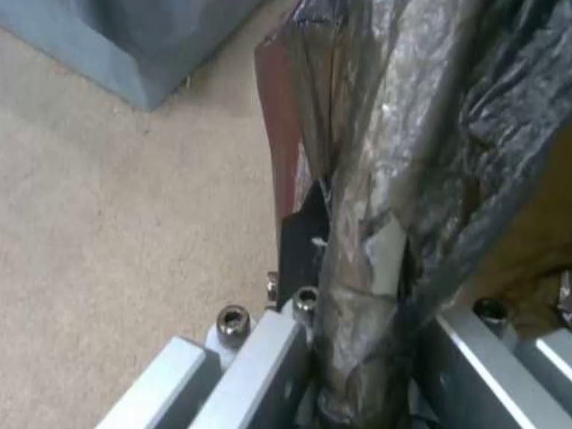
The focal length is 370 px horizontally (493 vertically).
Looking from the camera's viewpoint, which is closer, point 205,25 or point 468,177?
point 468,177

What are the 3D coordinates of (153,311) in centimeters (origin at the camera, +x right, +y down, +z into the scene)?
(-15.5, 8.5, 43.3)

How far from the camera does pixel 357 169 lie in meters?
0.087

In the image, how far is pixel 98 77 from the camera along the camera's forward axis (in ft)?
2.021

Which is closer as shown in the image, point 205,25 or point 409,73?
point 409,73

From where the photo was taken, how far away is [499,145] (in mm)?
79

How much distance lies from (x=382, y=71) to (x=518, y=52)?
2.8cm

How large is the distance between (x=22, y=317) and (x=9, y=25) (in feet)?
1.630

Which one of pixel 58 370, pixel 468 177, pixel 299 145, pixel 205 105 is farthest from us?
pixel 205 105

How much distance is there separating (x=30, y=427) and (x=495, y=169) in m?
0.451

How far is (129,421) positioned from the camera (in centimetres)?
7.3

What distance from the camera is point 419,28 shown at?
8.2 centimetres

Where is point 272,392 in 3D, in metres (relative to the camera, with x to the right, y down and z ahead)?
(-0.003, 0.029, 0.081)

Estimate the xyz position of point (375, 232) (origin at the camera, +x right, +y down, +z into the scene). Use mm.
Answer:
(20, 3, 82)

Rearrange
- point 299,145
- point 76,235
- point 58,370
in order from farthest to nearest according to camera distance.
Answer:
1. point 76,235
2. point 58,370
3. point 299,145

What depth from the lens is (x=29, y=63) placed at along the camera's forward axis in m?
0.669

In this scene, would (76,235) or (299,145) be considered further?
(76,235)

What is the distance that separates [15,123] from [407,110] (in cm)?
69.7

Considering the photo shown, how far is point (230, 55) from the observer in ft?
2.216

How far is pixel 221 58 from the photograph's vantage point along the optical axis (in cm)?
67.1

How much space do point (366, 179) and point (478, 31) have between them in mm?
33

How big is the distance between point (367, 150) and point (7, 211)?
0.579 m

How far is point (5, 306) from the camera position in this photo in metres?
0.435
